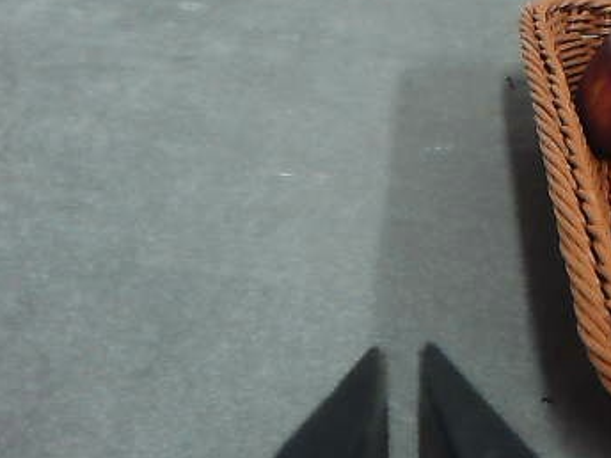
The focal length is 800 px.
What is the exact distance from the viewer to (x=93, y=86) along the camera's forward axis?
435mm

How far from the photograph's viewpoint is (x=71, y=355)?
28.1cm

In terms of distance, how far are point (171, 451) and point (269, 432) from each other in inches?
1.14

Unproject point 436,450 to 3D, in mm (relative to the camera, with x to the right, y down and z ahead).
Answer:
(16, 27, 99)

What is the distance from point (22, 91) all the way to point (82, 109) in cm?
3.7

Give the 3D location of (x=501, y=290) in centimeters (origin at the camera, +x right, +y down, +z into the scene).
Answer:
(7.6, 2.4, 31.1)

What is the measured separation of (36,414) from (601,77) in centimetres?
26.8

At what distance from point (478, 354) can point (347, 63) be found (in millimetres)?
241

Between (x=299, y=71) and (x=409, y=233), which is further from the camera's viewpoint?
(x=299, y=71)

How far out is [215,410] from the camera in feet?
0.862

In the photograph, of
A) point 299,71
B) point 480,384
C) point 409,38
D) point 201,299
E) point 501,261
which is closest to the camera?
point 480,384

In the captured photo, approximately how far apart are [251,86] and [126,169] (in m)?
0.100

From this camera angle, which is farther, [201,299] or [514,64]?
[514,64]

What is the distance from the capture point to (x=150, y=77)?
44.8 cm

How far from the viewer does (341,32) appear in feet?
1.668

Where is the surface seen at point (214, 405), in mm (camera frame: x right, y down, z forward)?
(-28, 56, 265)

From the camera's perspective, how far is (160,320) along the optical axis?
0.295 meters

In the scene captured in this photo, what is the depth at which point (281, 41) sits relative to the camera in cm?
49.4

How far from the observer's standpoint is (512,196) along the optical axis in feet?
1.195

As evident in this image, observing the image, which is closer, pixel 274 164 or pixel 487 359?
pixel 487 359

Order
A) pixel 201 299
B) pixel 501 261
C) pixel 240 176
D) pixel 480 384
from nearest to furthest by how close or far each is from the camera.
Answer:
1. pixel 480 384
2. pixel 201 299
3. pixel 501 261
4. pixel 240 176

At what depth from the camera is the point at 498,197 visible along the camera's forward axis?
0.362 m

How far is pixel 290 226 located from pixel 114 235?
0.227 ft
